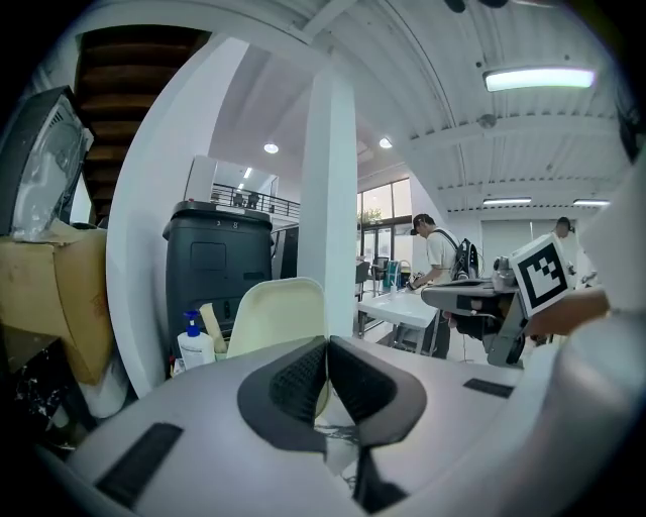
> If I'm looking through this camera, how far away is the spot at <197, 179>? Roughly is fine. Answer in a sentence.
The distance between the lens and the spot at <197, 179> is 49 in.
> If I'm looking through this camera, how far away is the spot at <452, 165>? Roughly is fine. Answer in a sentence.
The distance between the lens and the spot at <452, 165> is 77 in.
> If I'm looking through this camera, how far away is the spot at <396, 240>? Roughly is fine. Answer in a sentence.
The distance between the lens and the spot at <396, 240> is 210 in.
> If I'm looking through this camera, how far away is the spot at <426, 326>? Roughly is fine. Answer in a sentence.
The distance between the lens and the spot at <426, 326> is 28 in.
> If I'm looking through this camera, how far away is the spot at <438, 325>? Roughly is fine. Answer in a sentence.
The distance between the lens and the spot at <438, 325> is 44 in.
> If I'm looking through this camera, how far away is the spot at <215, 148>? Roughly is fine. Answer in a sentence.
The distance between the lens and the spot at <215, 148> is 144 in.
